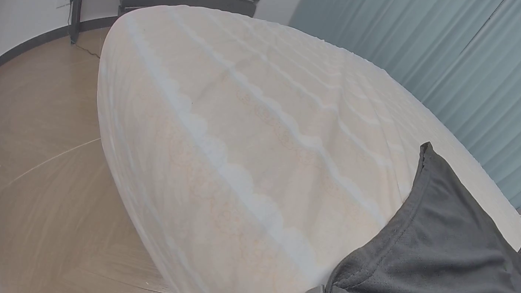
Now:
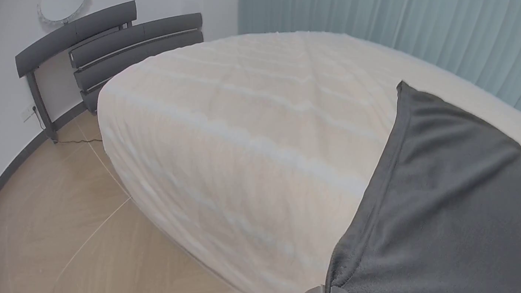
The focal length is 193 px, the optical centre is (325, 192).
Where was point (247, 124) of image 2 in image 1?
[231, 140]
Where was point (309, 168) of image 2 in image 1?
[281, 240]
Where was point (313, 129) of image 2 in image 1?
[309, 181]
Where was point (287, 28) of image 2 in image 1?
[334, 40]
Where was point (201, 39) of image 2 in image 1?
[251, 12]
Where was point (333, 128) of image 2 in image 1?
[334, 188]
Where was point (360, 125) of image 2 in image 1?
[366, 192]
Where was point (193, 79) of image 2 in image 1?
[207, 50]
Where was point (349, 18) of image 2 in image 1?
[394, 57]
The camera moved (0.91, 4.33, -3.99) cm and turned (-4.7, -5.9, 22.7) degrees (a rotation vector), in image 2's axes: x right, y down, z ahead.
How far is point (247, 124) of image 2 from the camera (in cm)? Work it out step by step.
Same point in image 1: (231, 140)
Lens distortion: too large to triangulate
Depth ~ 17.2 cm
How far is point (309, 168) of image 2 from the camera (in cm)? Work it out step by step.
Same point in image 1: (281, 240)
Lens distortion: small
With the camera's turn undone = (281, 240) rotated by (4.7, 5.9, -22.7) degrees = (320, 232)
Parallax in y = 232 - 168 = 64 px
Pixels from centre = 232 - 192 = 40 px
Depth = (focal length * move down - pixels from centre * move ahead) / parallax = (193 * 4.33 - 40 * (-3.99)) / 64 = (835.69 - (-159.6)) / 64 = 995.29 / 64 = 15.6 cm
